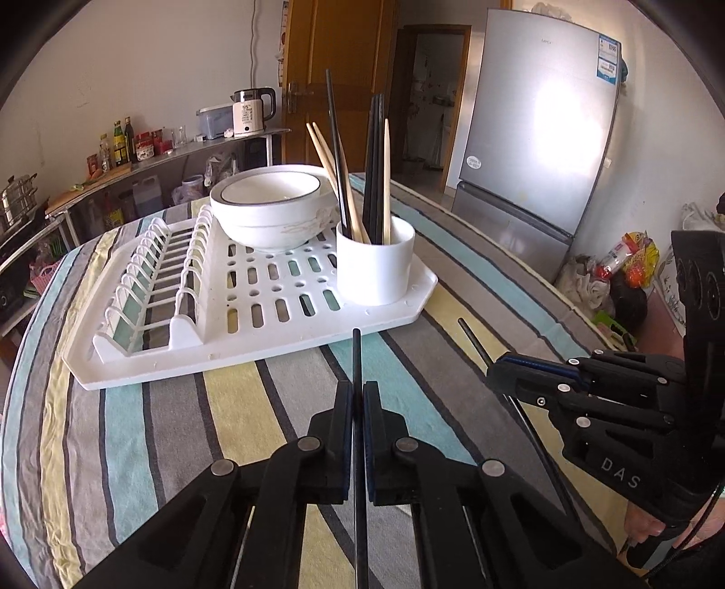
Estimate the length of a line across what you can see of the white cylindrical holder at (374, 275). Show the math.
True span ≈ 6.4 cm
Opposite edges: (337, 262), (411, 261)
Span in pixels = √((411 − 337)² + (262 − 261)²) = 74 px
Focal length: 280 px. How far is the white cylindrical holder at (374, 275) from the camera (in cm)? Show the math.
Distance = focal length × true span ÷ span in pixels = 280 × 6.4 ÷ 74 = 24.2 cm
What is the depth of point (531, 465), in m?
0.156
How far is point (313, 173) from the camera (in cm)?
32.3
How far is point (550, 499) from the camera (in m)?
0.133
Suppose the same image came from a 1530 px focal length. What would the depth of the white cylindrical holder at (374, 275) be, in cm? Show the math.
Distance = focal length × true span ÷ span in pixels = 1530 × 6.4 ÷ 74 = 132.3 cm
